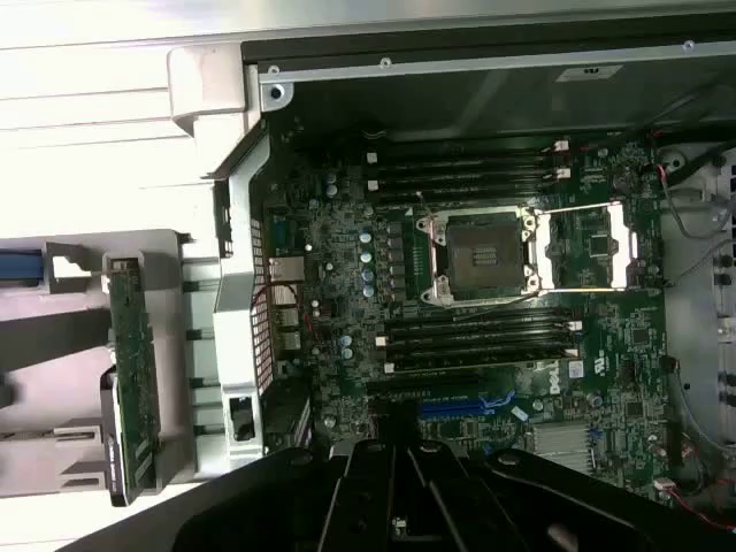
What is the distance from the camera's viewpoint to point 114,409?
11.44 inches

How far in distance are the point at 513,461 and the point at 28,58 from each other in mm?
461

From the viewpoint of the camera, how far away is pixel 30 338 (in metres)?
0.28

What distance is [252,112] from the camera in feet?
0.66

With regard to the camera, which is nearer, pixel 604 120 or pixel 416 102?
pixel 416 102

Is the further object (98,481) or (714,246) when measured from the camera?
(714,246)

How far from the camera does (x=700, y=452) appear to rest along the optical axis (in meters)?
0.36

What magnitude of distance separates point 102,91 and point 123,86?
17mm

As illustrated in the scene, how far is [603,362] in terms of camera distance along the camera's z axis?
35.7cm

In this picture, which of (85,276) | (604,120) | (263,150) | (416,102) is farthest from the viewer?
(85,276)

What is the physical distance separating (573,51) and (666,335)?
260 mm

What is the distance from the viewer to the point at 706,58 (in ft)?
0.69

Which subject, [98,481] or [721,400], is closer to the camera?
[98,481]

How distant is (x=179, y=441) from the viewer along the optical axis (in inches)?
14.38

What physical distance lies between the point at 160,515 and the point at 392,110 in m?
0.26

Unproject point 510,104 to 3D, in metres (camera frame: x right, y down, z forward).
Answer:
(0.091, -0.112, 0.285)

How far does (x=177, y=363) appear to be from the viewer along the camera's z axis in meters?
0.37

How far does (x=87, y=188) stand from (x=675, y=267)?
48.2 cm

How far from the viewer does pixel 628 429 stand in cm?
35.9

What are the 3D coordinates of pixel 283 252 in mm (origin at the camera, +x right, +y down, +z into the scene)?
(-63, -22, 341)

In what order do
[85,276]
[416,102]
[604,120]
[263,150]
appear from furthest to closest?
[85,276]
[604,120]
[416,102]
[263,150]

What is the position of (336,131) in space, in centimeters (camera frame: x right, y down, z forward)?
(-2.1, -10.4, 31.4)

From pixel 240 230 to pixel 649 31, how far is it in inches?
8.22
